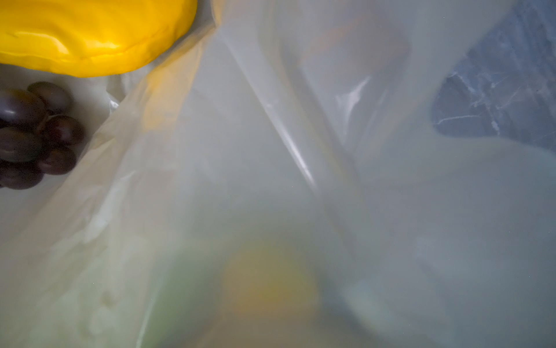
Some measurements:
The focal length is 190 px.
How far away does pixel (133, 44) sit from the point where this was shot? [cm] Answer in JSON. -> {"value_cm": 10.2}
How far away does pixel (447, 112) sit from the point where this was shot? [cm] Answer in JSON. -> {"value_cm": 17.2}
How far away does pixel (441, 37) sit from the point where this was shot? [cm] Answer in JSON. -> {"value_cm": 16.3}
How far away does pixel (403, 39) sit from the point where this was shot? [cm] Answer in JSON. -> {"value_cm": 15.8}
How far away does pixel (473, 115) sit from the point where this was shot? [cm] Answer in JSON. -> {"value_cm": 17.5}
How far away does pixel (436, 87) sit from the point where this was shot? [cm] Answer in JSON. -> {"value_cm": 16.7}
